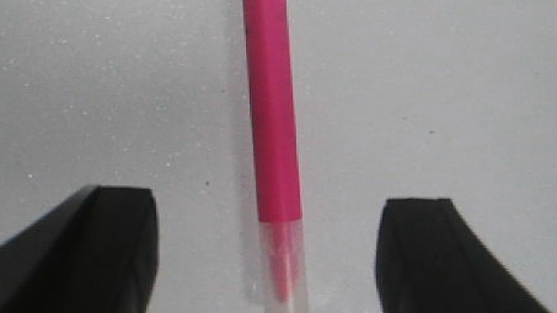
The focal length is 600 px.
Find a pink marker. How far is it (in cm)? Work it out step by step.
Location: (269, 81)
Edges: (253, 137), (295, 134)
Apparent size = sqrt((295 - 253)^2 + (137 - 134)^2) = 42 px
Real size ≈ 1.4 cm
Depth = focal length * real size / apparent size = 600 * 1.4 / 42 = 20.0 cm
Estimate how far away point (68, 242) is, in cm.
9.5
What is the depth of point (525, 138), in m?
0.229
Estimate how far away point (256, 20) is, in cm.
20.9
